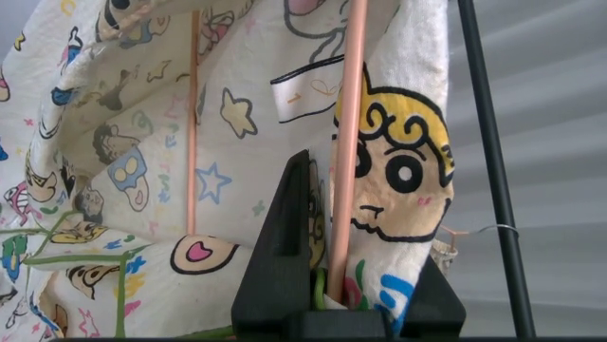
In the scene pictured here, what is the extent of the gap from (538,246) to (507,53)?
654 mm

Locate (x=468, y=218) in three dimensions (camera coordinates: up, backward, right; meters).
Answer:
(-0.164, -1.046, 0.581)

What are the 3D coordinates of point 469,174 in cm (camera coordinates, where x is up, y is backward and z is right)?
(-1.4, -106.8, 60.0)

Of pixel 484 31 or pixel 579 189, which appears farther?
pixel 484 31

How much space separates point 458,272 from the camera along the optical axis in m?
1.019

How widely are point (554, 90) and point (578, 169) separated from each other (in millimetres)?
260

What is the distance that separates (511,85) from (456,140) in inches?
9.86

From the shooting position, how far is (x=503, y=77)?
1053 mm

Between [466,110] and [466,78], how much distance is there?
0.122 meters

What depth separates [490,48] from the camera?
3.552 ft

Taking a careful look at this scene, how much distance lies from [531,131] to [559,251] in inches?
14.78

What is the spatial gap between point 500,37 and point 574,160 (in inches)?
19.16

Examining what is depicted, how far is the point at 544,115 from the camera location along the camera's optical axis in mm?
962

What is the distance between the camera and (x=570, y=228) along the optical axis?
87.6 cm

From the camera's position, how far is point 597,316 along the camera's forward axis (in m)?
0.813

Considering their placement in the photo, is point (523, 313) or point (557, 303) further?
point (557, 303)

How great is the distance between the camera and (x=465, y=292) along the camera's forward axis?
0.982m

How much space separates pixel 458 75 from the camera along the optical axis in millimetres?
1132

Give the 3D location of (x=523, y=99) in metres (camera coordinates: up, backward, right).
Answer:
(0.236, -1.004, 0.745)

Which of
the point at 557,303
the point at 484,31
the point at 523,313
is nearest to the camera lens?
the point at 523,313

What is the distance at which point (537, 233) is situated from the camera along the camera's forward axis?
92.3 centimetres

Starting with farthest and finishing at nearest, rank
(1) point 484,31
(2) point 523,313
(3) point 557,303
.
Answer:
(1) point 484,31 > (3) point 557,303 > (2) point 523,313

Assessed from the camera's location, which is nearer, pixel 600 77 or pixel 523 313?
pixel 523 313
